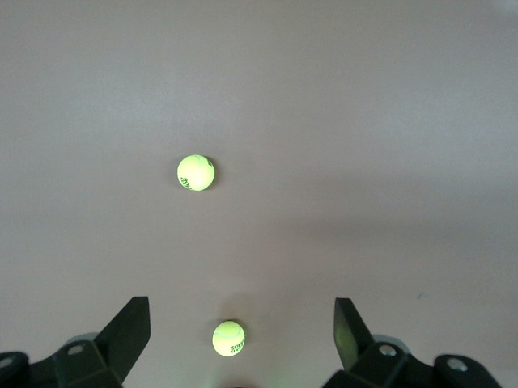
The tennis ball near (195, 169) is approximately 6.6 centimetres in width.
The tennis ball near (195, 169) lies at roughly 56.8 centimetres from the camera.
